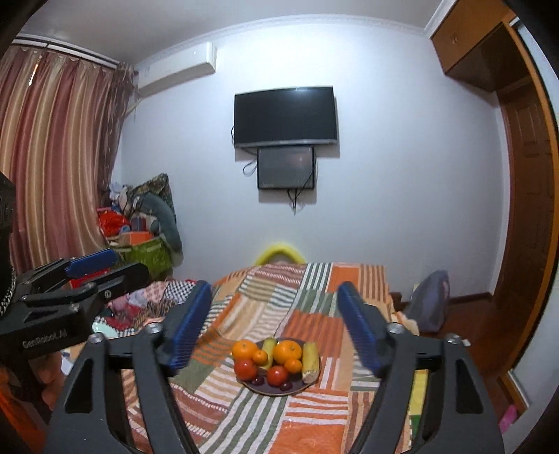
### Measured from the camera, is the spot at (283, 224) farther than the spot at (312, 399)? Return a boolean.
true

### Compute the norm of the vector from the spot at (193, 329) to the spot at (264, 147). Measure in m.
1.46 meters

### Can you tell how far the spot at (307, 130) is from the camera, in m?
1.31 meters

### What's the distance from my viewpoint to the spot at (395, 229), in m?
1.38 meters

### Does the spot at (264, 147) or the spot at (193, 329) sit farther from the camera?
the spot at (264, 147)

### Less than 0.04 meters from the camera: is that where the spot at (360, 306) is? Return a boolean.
false

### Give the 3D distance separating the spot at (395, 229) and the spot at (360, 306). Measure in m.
1.54 meters

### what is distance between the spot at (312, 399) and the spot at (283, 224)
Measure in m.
1.28 meters

